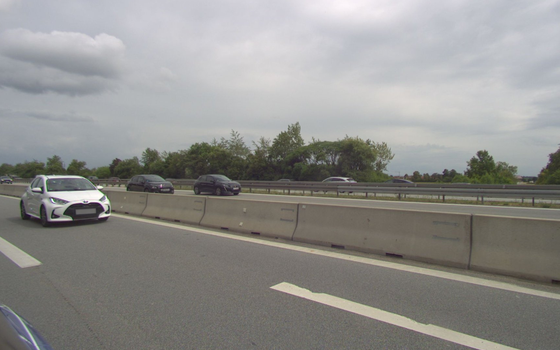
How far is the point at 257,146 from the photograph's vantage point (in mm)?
74812

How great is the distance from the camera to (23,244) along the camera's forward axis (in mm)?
7168

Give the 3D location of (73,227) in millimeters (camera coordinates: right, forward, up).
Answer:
(-5831, 9320, -1444)

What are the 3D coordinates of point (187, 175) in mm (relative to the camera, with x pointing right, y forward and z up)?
(-22086, 77974, -181)

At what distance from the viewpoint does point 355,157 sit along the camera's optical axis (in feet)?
166

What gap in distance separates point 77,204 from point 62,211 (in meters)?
0.54

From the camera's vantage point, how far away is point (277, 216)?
7.70 meters

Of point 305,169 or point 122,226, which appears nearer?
point 122,226

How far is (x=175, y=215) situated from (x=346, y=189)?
12.1 meters

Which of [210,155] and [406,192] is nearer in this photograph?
[406,192]

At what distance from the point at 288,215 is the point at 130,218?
21.8ft

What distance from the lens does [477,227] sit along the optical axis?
498 cm

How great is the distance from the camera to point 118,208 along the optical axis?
13140 millimetres

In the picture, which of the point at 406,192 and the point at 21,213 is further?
the point at 406,192

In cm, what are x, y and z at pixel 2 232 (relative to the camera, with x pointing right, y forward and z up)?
(-727, 869, -146)

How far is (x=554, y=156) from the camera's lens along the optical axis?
56.3 metres

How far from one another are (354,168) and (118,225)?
4381cm

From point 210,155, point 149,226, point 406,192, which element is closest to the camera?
point 149,226

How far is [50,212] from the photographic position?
10.7m

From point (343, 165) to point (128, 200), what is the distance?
135 ft

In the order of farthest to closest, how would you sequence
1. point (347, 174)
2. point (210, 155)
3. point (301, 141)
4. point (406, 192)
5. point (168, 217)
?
point (210, 155)
point (301, 141)
point (347, 174)
point (406, 192)
point (168, 217)

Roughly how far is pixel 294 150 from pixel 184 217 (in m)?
54.4

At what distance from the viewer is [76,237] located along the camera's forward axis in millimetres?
7791
